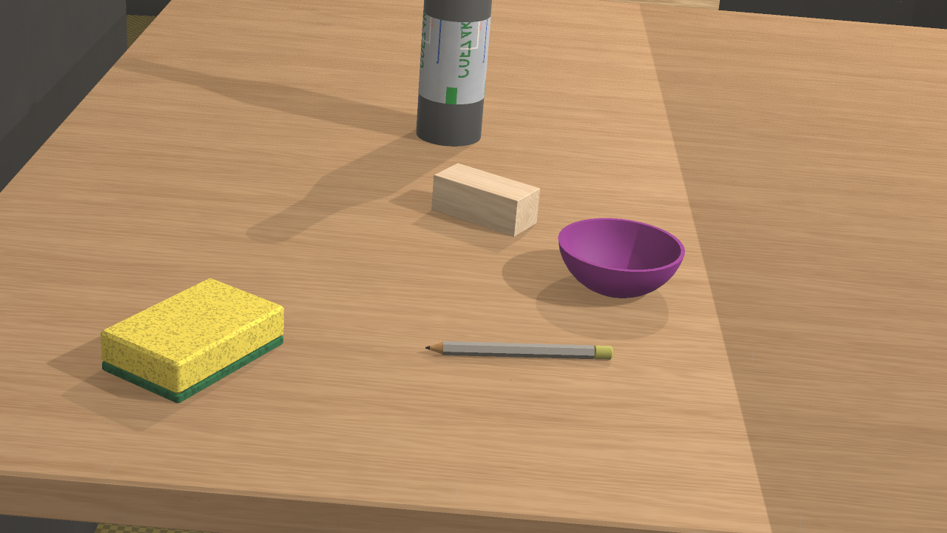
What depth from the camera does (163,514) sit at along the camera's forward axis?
0.790 meters

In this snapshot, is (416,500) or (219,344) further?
(219,344)

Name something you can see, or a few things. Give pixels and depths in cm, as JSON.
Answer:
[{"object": "pencil", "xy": [522, 350], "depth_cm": 93.8}, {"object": "bowl", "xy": [620, 253], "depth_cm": 107.6}]

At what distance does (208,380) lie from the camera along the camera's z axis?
0.876m

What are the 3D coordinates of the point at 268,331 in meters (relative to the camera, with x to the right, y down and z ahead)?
(-0.132, 0.042, 0.915)

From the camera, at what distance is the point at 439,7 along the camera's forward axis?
123.6 cm

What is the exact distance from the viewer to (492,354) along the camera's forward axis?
93.8cm

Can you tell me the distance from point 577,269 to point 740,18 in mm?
848

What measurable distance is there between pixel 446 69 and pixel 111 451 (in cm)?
55.7

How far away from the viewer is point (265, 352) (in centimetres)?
91.9

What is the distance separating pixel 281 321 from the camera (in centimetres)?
92.5

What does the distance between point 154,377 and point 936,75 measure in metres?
1.065

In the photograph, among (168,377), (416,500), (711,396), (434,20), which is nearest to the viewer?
(416,500)

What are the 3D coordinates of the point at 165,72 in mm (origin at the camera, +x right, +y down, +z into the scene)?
(-305, -192, 1412)

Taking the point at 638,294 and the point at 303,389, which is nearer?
the point at 303,389

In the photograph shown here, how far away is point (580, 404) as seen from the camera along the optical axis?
35.17 inches

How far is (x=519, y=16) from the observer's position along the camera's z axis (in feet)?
5.560

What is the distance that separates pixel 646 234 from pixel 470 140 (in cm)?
27.3
